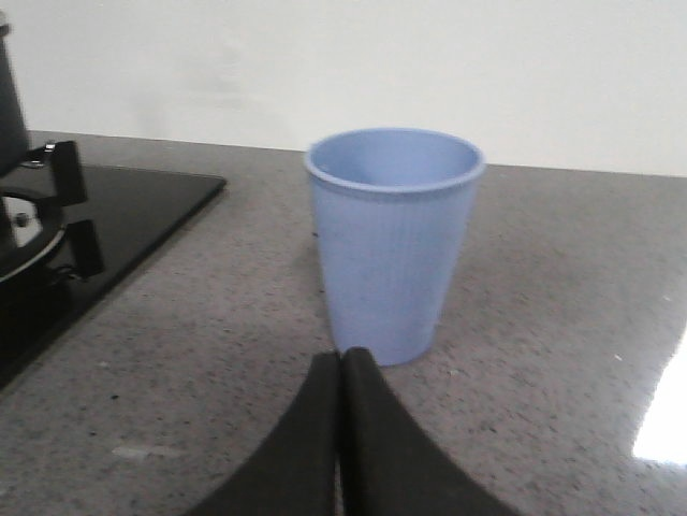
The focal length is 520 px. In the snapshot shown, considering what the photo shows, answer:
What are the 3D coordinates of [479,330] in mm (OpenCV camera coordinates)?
(74, 47, 298)

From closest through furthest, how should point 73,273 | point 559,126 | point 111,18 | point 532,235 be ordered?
point 73,273 → point 532,235 → point 559,126 → point 111,18

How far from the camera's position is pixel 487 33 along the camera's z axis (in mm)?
479

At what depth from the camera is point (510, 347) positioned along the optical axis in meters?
0.285

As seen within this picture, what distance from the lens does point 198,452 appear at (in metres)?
0.227

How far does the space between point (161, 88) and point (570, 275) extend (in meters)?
0.449

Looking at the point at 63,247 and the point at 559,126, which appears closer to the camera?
the point at 63,247

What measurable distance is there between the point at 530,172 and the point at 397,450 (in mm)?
465

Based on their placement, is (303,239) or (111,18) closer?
(303,239)

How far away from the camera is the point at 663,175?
48.6 cm

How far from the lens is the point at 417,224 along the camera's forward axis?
0.719ft

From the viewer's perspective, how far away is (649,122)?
46.8 centimetres

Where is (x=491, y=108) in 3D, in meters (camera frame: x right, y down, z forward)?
(0.138, -0.133, 0.506)

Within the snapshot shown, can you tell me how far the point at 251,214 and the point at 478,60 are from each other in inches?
10.01

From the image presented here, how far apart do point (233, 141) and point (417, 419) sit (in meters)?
0.416

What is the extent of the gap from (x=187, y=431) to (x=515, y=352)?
6.69 inches

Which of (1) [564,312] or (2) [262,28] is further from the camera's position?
(2) [262,28]

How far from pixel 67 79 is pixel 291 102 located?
9.99 inches

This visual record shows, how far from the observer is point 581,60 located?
0.465 m

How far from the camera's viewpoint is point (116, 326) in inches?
11.95

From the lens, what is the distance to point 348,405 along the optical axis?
0.301 feet

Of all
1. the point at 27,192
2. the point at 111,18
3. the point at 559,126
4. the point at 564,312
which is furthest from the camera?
the point at 111,18

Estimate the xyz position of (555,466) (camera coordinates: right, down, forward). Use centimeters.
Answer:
(8.6, 9.1, 22.1)
